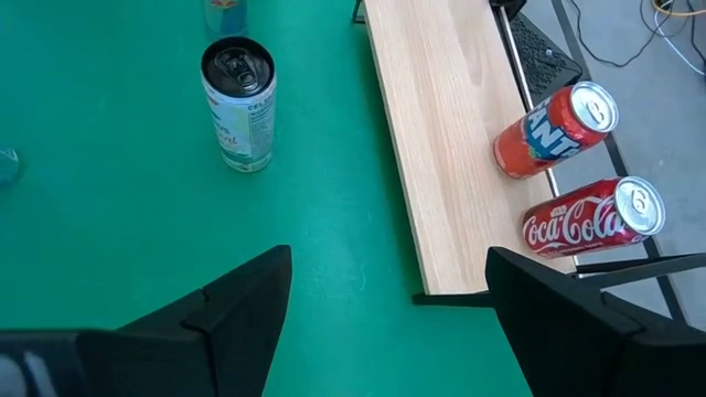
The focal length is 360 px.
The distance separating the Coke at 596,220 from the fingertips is 296 millimeters.
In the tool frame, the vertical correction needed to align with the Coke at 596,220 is 74 millimeters down.
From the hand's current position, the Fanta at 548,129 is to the right.
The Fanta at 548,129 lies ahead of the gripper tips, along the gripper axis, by 256 millimeters.
